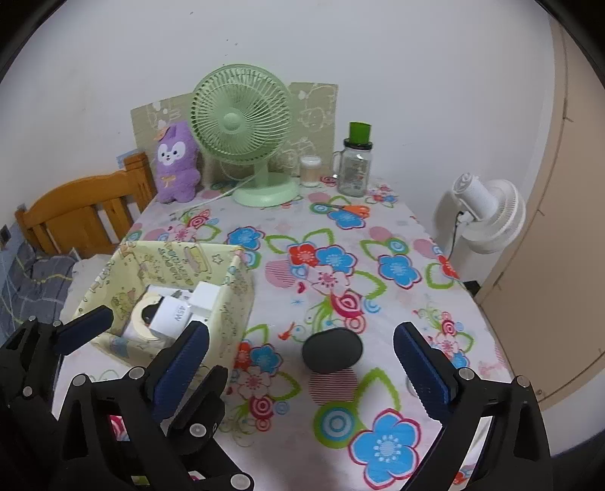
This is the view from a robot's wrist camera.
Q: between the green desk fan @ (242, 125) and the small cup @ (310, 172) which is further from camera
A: the small cup
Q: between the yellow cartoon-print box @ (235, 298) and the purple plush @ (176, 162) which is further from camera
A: the purple plush
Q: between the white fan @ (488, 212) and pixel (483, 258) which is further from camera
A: pixel (483, 258)
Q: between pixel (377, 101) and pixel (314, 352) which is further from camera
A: pixel (377, 101)
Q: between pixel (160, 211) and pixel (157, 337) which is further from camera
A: pixel (160, 211)
